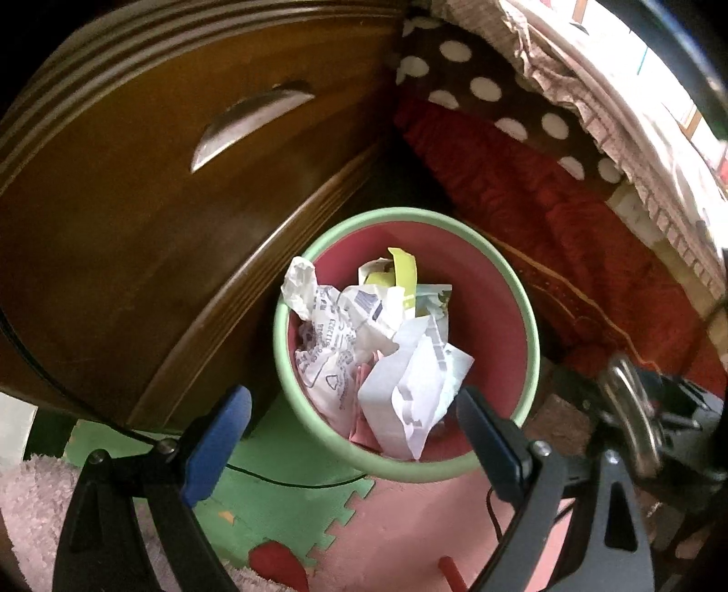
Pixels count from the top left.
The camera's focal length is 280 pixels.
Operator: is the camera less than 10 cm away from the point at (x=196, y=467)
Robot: yes
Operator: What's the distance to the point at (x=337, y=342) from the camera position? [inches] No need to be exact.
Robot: 9 in
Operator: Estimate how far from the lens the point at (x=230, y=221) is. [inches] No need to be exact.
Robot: 6 in
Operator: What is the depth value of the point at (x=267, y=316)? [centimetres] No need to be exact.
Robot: 26 cm
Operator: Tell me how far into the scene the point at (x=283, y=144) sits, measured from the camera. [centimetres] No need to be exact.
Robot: 16 cm
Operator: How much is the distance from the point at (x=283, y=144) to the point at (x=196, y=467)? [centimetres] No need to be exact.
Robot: 18 cm
